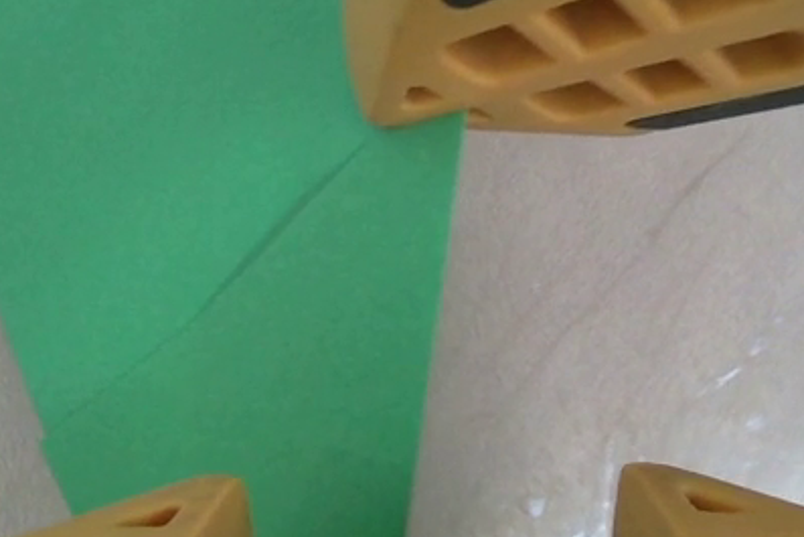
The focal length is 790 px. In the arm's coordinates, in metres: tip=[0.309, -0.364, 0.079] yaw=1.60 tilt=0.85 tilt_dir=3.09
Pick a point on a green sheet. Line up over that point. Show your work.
Green sheet: pixel (258, 199)
Where the gripper would land: (398, 514)
Gap right in the picture ≈ -0.027 m
Gap up in the picture ≈ 0.048 m
Picture right, in the arm's axes = (cos(yaw), sin(yaw)) = (cos(1.60), sin(1.60)) = (-0.029, 1.000)
Picture up, in the arm's axes = (-sin(yaw), cos(yaw)) = (-1.000, -0.029)
Move = gap right × picture right + gap up × picture up = -0.027 × (-0.029, 1.000) + 0.048 × (-1.000, -0.029) = (-0.047, -0.028) m
Goal = tip + move = (0.309, -0.364) + (-0.047, -0.028) = (0.262, -0.392) m
Length of the move = √((-0.047)² + (-0.028)²) = 0.055 m
Lined up already (within 0.02 m)? 0.055 ≥ 0.02, so no
